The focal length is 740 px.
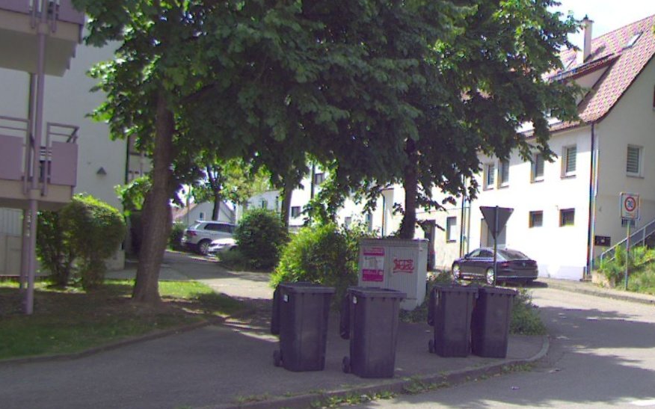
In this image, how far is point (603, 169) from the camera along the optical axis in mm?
29406

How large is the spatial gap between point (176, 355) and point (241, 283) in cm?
955

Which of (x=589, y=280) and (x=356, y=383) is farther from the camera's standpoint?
(x=589, y=280)

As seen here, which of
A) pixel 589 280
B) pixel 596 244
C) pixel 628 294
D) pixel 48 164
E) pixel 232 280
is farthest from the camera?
pixel 596 244

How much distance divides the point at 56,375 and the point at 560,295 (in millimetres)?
17264

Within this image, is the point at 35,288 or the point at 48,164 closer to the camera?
the point at 48,164

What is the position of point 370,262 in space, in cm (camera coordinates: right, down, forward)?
(96, 119, 1586)

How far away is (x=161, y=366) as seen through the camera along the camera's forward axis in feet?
27.8

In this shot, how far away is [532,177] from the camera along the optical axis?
33012 mm

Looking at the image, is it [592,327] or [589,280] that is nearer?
[592,327]

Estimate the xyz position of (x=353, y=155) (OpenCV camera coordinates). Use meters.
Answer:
(0.48, -0.82, 12.93)

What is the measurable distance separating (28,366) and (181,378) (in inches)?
75.2

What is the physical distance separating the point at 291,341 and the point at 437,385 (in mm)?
1886

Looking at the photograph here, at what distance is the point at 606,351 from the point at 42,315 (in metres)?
8.74

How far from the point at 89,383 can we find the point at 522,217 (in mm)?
28421

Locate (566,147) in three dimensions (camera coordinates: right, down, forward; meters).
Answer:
(10.52, -2.44, 31.54)

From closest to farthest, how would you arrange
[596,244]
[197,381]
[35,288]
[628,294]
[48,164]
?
[197,381] < [48,164] < [35,288] < [628,294] < [596,244]

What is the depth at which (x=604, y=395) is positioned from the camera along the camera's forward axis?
7.86 metres

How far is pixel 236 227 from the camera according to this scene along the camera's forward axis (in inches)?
1070

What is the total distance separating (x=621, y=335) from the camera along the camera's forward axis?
1369 centimetres

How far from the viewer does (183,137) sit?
14755mm

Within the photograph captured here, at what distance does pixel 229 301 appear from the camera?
47.4 ft

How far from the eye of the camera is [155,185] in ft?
46.6
